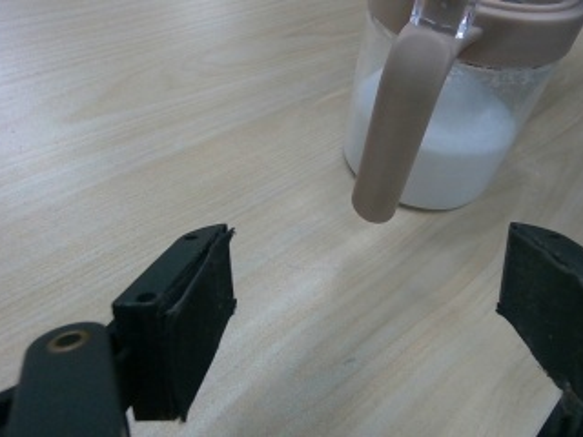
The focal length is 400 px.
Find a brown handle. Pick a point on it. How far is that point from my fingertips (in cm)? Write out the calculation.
Where the fingertips would meet: at (370, 245), depth ≈ 11.4 cm
Brown handle: at (396, 117), depth ≈ 12.4 cm
Ahead = object depth - fingertip depth = 12.4 - 11.4 = 1.0 cm
Right of the fingertips ≈ 0.9 cm
Down from the fingertips ≈ -3.9 cm
Distance = √(ahead² + right² + down²) = √(1.0² + 0.9² + (-3.9)²) = 4.1 cm
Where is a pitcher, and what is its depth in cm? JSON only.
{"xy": [443, 137], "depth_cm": 16.0}
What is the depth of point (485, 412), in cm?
13.5
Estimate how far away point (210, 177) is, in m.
0.189
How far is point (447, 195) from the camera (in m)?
0.184
